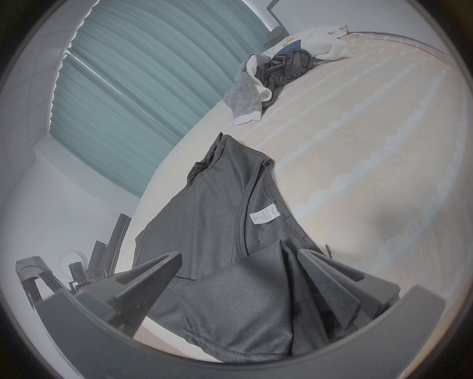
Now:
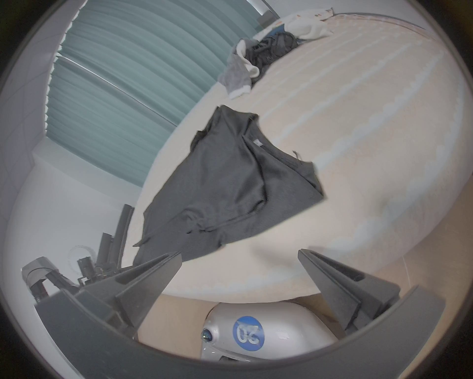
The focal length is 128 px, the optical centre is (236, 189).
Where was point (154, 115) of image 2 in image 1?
[157, 126]
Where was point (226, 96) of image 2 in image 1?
[232, 120]
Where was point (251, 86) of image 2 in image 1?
[262, 113]
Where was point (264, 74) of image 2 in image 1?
[277, 99]
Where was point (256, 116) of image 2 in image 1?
[271, 162]
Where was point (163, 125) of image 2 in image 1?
[165, 138]
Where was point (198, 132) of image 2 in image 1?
[196, 163]
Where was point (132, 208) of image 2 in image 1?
[128, 218]
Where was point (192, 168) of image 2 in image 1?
[188, 210]
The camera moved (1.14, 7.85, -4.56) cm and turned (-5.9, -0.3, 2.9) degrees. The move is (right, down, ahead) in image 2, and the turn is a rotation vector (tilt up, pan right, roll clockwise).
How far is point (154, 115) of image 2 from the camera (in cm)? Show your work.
Same point in image 1: (157, 126)
Lens distortion: too large to triangulate
Depth ≈ 135.3 cm
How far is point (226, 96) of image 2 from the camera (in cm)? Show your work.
Same point in image 1: (232, 120)
Lens distortion: too large to triangulate
Depth ≈ 45.5 cm
